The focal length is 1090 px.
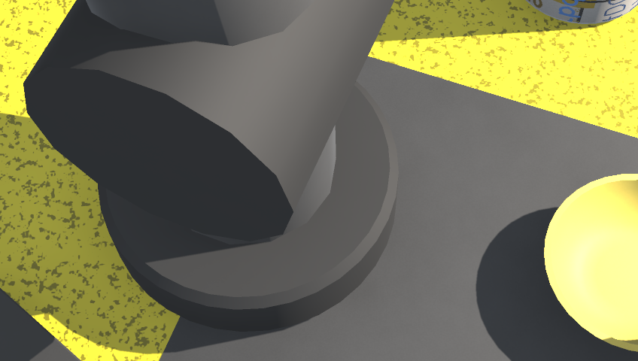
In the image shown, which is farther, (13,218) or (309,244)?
(13,218)

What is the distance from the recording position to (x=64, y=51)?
1.148 feet

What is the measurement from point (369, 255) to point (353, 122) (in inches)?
2.46

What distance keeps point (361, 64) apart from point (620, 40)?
215 millimetres

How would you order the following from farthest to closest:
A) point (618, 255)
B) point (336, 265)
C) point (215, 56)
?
point (618, 255)
point (336, 265)
point (215, 56)

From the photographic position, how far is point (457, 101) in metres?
0.541

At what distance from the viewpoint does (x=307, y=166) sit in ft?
1.214

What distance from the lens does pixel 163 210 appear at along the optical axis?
16.42 inches

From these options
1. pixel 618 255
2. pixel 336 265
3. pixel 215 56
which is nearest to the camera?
pixel 215 56

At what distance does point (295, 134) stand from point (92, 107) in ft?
0.224

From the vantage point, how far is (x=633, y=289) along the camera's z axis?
0.487 metres

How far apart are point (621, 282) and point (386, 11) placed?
0.176 meters

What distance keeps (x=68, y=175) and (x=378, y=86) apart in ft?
0.518

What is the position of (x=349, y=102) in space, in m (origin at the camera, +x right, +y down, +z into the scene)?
(0.014, -0.036, 0.501)

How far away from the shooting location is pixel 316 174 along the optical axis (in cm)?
44.9

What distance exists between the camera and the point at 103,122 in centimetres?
36.8

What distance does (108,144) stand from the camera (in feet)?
1.257

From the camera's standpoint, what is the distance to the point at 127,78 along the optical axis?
33.4cm

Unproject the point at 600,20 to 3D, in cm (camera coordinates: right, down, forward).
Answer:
(14.3, -8.1, 55.4)

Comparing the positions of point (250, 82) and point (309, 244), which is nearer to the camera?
point (250, 82)

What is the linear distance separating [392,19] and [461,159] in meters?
0.089

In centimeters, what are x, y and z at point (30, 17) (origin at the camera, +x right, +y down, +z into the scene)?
(-15.1, -8.5, 57.2)

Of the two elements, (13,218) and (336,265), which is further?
(13,218)
